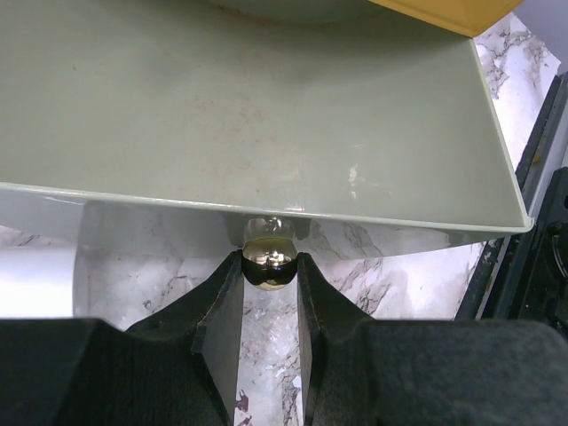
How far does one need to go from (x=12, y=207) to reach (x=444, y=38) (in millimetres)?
214

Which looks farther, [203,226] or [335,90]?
[335,90]

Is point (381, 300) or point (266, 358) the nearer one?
point (266, 358)

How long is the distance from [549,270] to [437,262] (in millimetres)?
115

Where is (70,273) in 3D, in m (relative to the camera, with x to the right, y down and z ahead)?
(-0.102, 0.027, 0.162)

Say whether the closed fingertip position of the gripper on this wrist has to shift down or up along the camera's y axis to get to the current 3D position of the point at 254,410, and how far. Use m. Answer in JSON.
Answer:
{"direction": "down", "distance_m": 0.079}

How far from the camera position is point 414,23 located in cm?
20.1

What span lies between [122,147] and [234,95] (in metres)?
0.073

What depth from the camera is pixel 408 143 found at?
201 millimetres

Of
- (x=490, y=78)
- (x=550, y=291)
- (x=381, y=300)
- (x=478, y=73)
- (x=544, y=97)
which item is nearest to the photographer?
(x=478, y=73)

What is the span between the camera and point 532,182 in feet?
1.100

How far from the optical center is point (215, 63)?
0.210 m

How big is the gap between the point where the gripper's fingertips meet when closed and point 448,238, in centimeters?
7.9

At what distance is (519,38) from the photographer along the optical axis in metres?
0.407

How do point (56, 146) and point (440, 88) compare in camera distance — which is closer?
point (56, 146)

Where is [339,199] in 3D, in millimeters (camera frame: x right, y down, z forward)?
(31, -11, 207)

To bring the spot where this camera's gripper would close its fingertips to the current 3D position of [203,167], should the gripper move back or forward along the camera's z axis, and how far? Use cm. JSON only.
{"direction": "forward", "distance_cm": 4.2}

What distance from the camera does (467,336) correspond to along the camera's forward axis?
0.033 meters

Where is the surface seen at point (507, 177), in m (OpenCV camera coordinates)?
(0.101, -0.019, 0.158)

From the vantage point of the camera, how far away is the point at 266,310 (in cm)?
19.3

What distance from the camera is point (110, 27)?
0.178 meters

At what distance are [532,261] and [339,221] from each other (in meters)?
0.245

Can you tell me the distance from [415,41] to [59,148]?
0.200m

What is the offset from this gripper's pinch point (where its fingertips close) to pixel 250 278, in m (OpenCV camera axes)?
(-0.008, 0.005, -0.012)

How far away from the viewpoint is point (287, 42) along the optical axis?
226 millimetres

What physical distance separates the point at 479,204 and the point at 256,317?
0.127 metres

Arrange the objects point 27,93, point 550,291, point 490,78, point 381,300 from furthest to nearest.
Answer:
point 490,78, point 550,291, point 381,300, point 27,93
